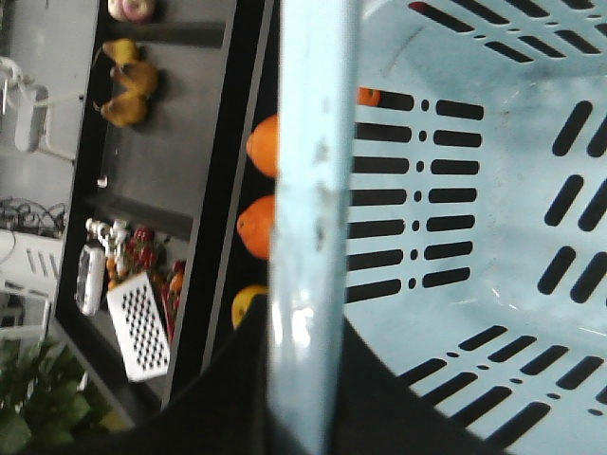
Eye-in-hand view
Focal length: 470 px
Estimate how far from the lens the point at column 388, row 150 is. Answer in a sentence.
The point at column 388, row 150 sits 0.266 meters from the camera.
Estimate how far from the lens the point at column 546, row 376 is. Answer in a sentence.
The point at column 546, row 376 sits 0.244 meters from the camera.
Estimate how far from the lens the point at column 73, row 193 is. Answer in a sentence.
The point at column 73, row 193 sits 1.271 meters from the camera.
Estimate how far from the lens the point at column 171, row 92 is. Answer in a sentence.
The point at column 171, row 92 sits 1.047 meters from the camera.
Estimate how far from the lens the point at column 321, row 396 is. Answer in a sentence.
The point at column 321, row 396 sits 0.077 meters from the camera.
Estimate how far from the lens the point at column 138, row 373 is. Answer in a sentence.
The point at column 138, row 373 sits 1.035 meters from the camera.
